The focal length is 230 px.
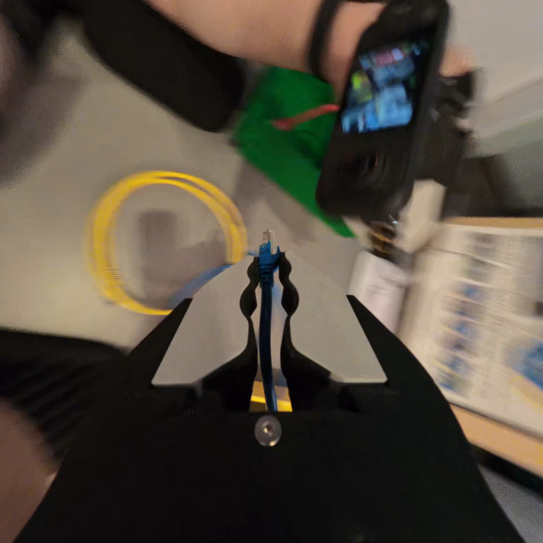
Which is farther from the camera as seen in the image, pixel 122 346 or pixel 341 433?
pixel 122 346

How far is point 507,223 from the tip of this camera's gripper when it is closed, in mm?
438

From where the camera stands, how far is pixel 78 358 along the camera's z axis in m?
0.230

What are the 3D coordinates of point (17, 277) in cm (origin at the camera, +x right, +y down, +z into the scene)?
(-24.3, 0.6, 21.8)

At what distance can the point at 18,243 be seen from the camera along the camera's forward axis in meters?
0.218

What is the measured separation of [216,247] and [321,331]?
0.272 meters

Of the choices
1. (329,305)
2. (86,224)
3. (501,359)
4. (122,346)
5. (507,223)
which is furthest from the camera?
(507,223)

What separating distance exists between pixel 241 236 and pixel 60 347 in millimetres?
241

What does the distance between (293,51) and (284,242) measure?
239mm

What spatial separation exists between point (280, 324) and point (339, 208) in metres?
0.318

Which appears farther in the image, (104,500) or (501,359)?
(501,359)

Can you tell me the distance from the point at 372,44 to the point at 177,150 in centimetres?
25.4

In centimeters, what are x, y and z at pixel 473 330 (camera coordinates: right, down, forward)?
(30.8, 9.0, 34.6)

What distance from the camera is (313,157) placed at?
41.1 centimetres

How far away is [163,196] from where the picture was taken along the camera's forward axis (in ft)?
0.941

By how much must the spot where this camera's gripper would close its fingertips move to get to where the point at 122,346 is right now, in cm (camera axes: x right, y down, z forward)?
(-17.4, 9.6, 12.3)

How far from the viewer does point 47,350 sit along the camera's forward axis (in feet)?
0.712

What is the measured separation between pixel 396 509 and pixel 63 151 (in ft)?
1.135

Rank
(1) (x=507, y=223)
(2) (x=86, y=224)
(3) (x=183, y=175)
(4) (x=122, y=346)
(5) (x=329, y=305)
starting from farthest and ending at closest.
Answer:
(1) (x=507, y=223), (3) (x=183, y=175), (4) (x=122, y=346), (2) (x=86, y=224), (5) (x=329, y=305)

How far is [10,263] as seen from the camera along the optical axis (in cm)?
21.5

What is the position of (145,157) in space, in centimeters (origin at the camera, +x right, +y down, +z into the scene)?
(-15.2, -13.7, 27.4)

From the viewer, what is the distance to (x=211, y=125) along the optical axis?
30.5 cm

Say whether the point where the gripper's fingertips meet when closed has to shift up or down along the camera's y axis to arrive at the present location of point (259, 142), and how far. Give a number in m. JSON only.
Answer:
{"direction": "up", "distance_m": 0.157}

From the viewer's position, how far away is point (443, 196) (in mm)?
173

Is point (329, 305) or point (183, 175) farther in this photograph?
point (183, 175)

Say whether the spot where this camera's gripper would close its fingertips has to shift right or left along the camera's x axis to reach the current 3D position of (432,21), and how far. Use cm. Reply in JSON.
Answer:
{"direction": "right", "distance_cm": 7.0}

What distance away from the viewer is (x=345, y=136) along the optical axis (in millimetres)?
107
